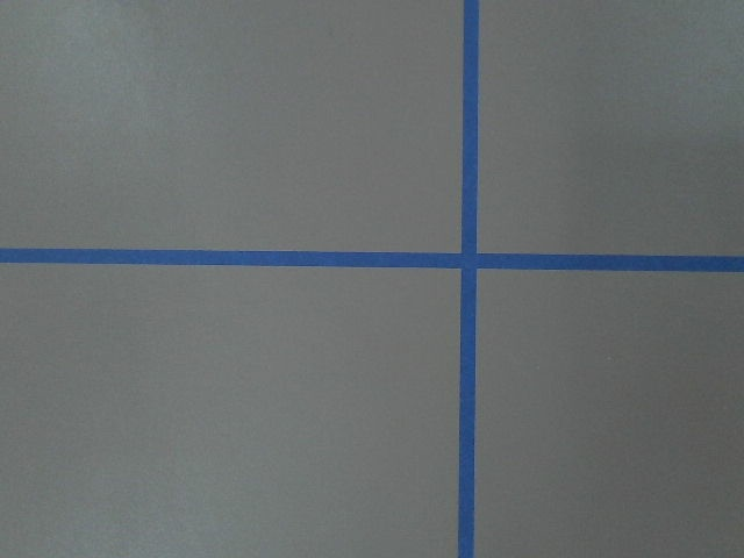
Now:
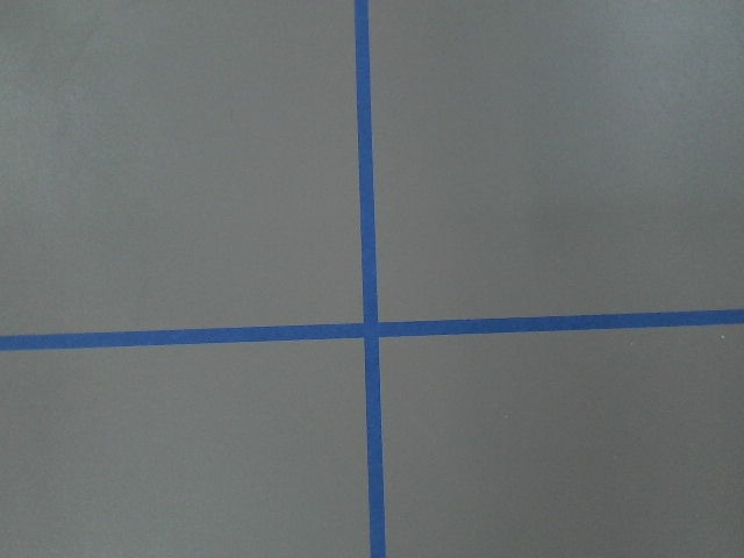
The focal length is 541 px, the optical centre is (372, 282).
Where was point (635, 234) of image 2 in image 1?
out of view
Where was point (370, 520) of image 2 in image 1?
[459, 453]
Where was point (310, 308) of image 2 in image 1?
[406, 236]
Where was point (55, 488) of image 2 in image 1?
[149, 402]
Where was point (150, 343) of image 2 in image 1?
[244, 264]
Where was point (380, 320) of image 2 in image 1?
[479, 251]
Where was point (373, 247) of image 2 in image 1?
[475, 173]
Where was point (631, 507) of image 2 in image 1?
[736, 459]
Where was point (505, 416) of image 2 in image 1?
[606, 357]
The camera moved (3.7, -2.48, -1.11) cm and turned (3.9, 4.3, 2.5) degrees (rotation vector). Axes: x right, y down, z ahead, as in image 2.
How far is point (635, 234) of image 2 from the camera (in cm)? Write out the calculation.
In image 1: out of view, so can't triangulate
Depth ≈ 38.1 cm
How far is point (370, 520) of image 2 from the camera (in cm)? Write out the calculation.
In image 1: (459, 453)
Lens distortion: small
With the camera's turn undone = (459, 453) rotated by (-3.9, -4.3, -2.5) degrees = (428, 489)
Shift in x = 428 - 370 = 58 px
Pixels from centre = 428 - 372 = 56 px
Depth = (focal length · move right - pixels from centre · move ahead) / shift = (541 · 3.7 - 56 · (-1.11)) / 58 = (2001.7 - (-62.16)) / 58 = 2063.86 / 58 = 35.6 cm
